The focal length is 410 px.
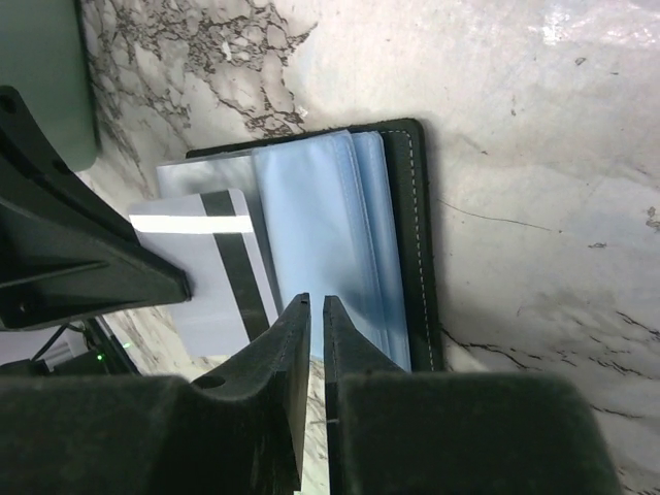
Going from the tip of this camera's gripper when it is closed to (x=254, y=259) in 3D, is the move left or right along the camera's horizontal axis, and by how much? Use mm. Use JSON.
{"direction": "left", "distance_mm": 29}

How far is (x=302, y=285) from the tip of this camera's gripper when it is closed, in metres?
0.022

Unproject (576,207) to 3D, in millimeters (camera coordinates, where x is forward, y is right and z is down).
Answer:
(102, 62, -11)

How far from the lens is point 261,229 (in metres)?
0.176

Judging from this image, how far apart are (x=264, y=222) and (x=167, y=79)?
0.117 metres

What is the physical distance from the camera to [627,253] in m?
0.097

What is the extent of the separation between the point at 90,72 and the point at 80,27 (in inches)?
1.22

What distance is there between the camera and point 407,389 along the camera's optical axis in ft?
0.106

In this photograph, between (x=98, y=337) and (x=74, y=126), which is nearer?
(x=74, y=126)

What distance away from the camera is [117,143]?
1.021 feet

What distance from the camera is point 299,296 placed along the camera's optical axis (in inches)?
5.58

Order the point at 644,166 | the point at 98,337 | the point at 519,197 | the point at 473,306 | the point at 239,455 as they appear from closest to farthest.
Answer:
the point at 239,455, the point at 644,166, the point at 519,197, the point at 473,306, the point at 98,337

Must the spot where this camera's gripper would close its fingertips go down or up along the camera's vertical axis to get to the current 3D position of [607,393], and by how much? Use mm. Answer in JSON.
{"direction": "down", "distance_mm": 20}

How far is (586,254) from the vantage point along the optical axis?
10.4 centimetres

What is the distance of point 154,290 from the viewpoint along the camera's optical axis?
184mm

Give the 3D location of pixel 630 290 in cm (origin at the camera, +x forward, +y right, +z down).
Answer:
(9.9, 7.4, 1.0)

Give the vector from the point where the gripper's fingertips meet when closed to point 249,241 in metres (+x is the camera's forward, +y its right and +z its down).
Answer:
(0.026, -0.031, -0.023)

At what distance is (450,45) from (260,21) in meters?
0.087

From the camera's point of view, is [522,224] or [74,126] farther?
[74,126]

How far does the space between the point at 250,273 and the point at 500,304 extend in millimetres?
106

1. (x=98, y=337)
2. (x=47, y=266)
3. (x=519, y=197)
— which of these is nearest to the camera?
(x=519, y=197)

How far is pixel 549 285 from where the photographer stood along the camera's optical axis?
113mm

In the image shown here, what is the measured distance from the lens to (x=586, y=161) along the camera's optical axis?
0.097 m

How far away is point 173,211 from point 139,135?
0.133m

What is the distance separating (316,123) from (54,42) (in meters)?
0.241

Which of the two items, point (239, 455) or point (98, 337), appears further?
point (98, 337)

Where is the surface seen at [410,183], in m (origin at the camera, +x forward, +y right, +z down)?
(0.125, 0.024, -0.021)
